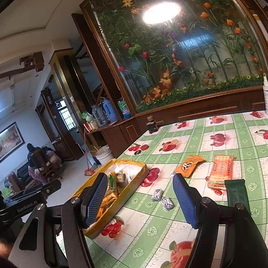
Is the tray at (135, 181) more distant from the camera than 10cm?
Yep
Figure out the depth difference between the orange cracker pack at (221, 171) and the closer dark green bar at (237, 192)
6.9cm
What's the distance from my viewpoint to the point at (52, 126)?
420.3cm
closer one? the point at (203, 59) / the orange packet at (190, 166)
The orange packet at (190, 166)
Taking 20cm as the threshold, is the point at (241, 162) beyond it from the camera?
Yep
In the actual world, the point at (182, 40) is how far from the tray at (135, 181)?
135.1cm
